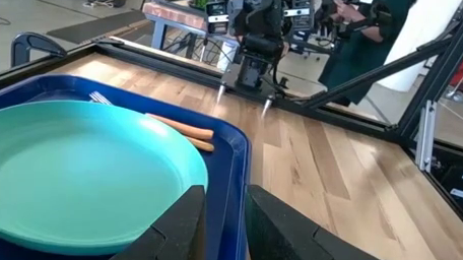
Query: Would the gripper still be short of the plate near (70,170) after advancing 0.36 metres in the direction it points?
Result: no
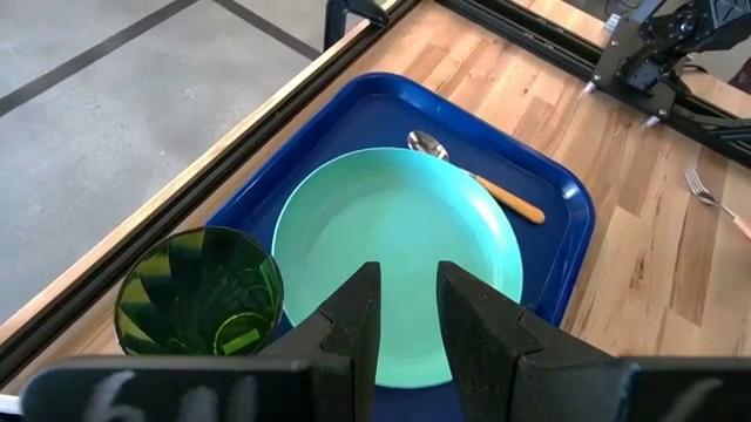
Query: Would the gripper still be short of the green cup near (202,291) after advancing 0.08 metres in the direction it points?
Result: yes
